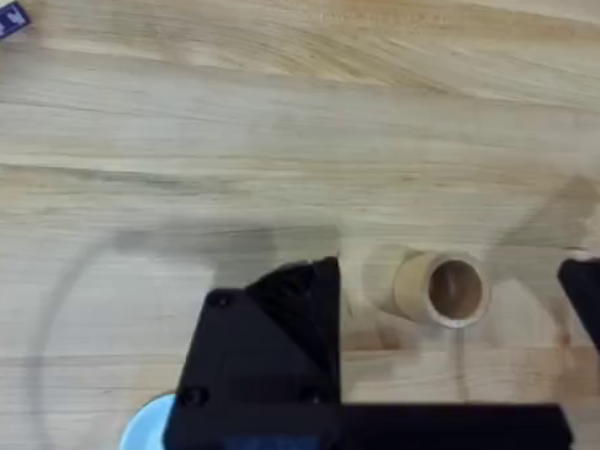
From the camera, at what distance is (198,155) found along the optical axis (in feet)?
1.301

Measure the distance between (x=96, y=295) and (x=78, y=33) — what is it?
204 millimetres

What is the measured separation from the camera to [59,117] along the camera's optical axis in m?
0.386

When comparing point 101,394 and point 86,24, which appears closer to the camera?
point 101,394

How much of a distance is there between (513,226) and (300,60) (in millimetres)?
241

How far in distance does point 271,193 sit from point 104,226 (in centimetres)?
12.9

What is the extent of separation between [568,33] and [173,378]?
0.484 m

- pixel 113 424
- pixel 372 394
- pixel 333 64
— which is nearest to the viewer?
pixel 113 424

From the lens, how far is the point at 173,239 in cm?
38.5

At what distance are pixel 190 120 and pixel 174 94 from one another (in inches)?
0.93

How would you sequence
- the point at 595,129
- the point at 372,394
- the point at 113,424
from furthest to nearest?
the point at 595,129
the point at 372,394
the point at 113,424

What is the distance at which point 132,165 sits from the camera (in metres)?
0.389

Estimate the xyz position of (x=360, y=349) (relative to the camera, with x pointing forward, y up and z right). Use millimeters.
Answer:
(394, -103, 50)

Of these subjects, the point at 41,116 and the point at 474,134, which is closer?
the point at 41,116

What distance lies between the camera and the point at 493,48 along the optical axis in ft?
1.473

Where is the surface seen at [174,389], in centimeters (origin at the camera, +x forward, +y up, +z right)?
(37.1, -12.4, -9.4)

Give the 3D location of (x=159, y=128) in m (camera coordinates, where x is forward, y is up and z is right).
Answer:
(0.395, 0.076, -0.110)

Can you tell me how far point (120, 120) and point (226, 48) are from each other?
0.104 m

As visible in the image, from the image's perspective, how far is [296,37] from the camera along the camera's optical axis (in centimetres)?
42.1

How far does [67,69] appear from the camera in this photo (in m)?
0.391

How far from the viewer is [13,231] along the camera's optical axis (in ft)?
1.215

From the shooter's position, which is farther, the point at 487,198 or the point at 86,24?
the point at 487,198

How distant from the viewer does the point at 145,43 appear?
402 mm
